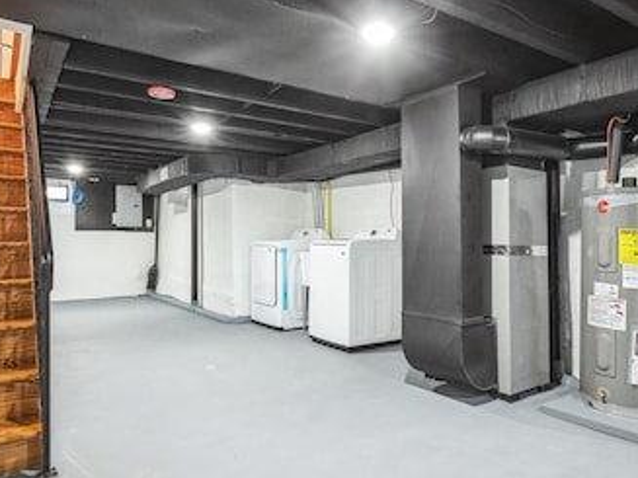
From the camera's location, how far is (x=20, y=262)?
2938mm

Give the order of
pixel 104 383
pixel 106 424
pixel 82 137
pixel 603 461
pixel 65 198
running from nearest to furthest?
pixel 603 461 → pixel 106 424 → pixel 104 383 → pixel 82 137 → pixel 65 198

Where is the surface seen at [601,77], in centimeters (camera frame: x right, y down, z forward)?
(148, -84, 243)

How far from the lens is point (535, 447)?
90.1 inches

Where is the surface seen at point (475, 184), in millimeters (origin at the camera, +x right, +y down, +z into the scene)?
(988, -340, 2989)

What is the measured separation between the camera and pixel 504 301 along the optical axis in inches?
118

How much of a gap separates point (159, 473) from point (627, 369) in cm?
237

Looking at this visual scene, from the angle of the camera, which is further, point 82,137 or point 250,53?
point 82,137

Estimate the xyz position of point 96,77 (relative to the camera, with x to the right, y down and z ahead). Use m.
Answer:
(-1.38, -1.03, 3.36)

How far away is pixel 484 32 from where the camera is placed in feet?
8.17

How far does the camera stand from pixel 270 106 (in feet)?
12.2

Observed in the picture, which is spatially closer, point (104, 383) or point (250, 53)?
point (250, 53)

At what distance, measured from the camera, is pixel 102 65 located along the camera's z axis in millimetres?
2860

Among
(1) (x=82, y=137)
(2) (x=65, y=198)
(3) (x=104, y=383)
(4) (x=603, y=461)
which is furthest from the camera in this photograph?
(2) (x=65, y=198)

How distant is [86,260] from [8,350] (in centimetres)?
669

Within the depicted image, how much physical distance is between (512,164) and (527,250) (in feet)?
1.85

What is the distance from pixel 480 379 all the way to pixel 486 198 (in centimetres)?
114

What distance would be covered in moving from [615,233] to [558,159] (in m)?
0.85

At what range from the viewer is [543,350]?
3.16 m

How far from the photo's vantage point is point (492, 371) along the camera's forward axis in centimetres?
301

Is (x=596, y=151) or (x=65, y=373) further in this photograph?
(x=65, y=373)

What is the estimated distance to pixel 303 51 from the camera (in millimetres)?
2386

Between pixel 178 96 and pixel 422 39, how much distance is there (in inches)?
79.4
